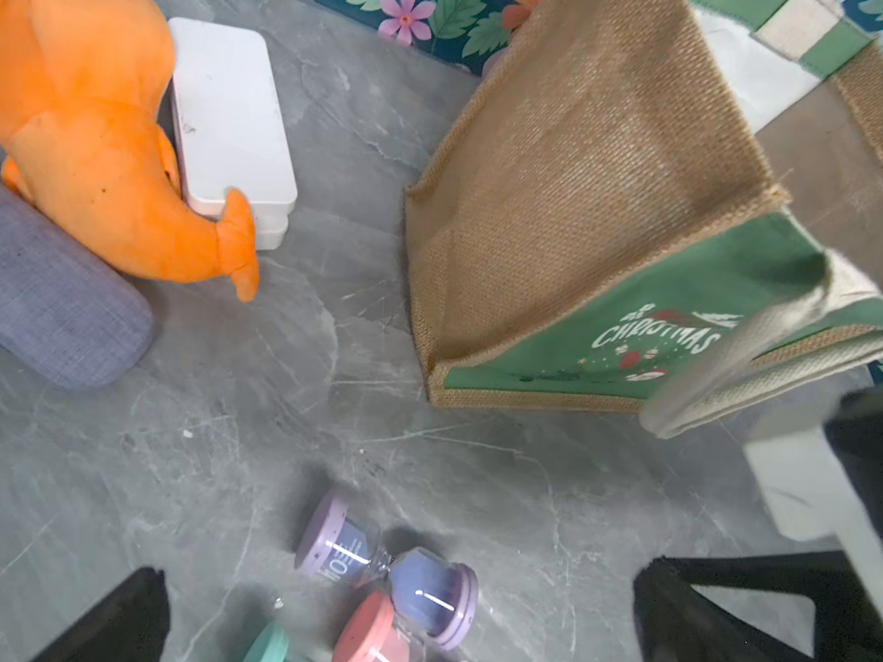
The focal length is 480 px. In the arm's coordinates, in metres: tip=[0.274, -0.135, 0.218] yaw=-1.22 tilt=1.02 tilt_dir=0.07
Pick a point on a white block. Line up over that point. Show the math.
White block: at (233, 113)
Where the gripper would land: (254, 593)
Error right in the picture ≈ -0.060 m
Error up in the picture ≈ 0.257 m
Picture right, in the arm's axes = (cos(yaw), sin(yaw)) = (cos(-1.22), sin(-1.22)) = (0.344, -0.939)
Picture up, in the arm's axes = (-sin(yaw), cos(yaw)) = (0.939, 0.344)
Move = error right × picture right + error up × picture up = -0.060 × (0.344, -0.939) + 0.257 × (0.939, 0.344) = (0.221, 0.145) m
Target = tip + move = (0.274, -0.135) + (0.221, 0.145) = (0.495, 0.010) m
Length of the move = √(0.221² + 0.145²) = 0.264 m
Lined up to begin with (within 0.02 m)? 0.264 ≥ 0.02, so no
